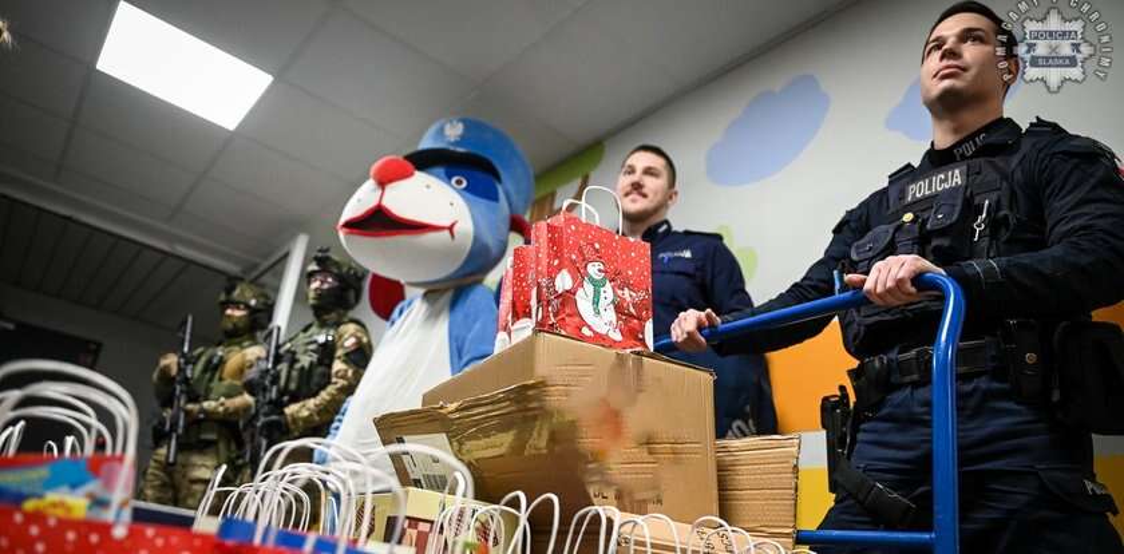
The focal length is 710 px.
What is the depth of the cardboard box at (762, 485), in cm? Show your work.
Opposite edges: (787, 435), (787, 549)
True span ≈ 15.1 cm
Span in pixels = 549 − 435 = 114 px
Depth = focal length × true span / span in pixels = 710 × 15.1 / 114 = 94.0 cm
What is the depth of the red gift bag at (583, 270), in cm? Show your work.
Opposite edges: (586, 190), (586, 341)
True span ≈ 21.3 cm
Span in pixels = 341 − 190 = 151 px
Depth = focal length × true span / span in pixels = 710 × 21.3 / 151 = 100.2 cm
